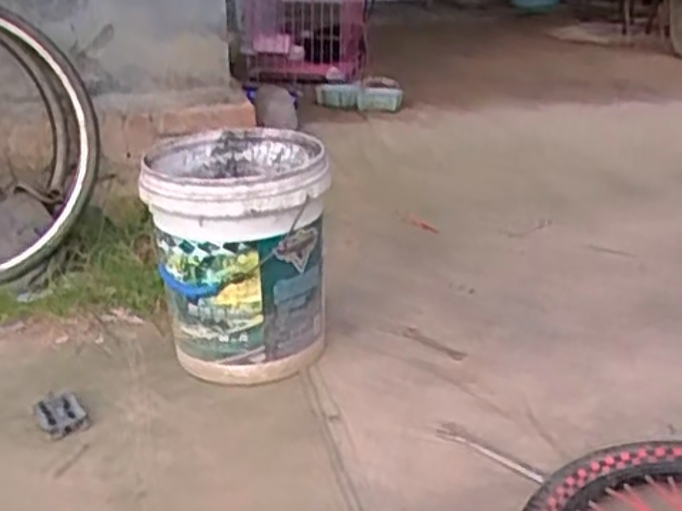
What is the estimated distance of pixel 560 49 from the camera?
2699 mm

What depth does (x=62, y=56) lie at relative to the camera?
6.622ft

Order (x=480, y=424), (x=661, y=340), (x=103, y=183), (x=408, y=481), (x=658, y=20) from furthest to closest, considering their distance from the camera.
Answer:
(x=658, y=20), (x=103, y=183), (x=661, y=340), (x=480, y=424), (x=408, y=481)

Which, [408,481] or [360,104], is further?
[360,104]

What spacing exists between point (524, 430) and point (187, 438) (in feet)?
1.729

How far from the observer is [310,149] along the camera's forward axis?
156.0 centimetres

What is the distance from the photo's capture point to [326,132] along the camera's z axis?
2491 mm

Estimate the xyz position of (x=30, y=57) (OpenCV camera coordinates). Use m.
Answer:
(-0.660, -0.420, 1.903)

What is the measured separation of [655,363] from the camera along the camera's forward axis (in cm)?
145.6

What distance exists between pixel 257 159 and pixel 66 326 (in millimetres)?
507

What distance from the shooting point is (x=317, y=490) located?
1215 mm

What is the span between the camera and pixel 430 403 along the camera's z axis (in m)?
1.425

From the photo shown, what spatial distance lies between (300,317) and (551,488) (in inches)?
22.39

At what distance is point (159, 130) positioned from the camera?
2.146 meters

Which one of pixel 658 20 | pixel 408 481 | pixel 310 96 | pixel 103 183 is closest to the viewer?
pixel 408 481

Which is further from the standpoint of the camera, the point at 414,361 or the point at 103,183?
the point at 103,183

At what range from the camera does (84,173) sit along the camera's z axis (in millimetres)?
1993

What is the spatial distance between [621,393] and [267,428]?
0.573m

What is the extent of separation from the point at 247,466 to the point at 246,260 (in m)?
0.323

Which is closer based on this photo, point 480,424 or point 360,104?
point 480,424

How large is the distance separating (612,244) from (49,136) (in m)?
1.313

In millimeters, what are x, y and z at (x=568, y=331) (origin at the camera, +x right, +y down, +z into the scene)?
(417, 140, 1572)

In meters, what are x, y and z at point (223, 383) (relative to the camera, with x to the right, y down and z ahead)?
(-0.200, 0.218, 1.490)
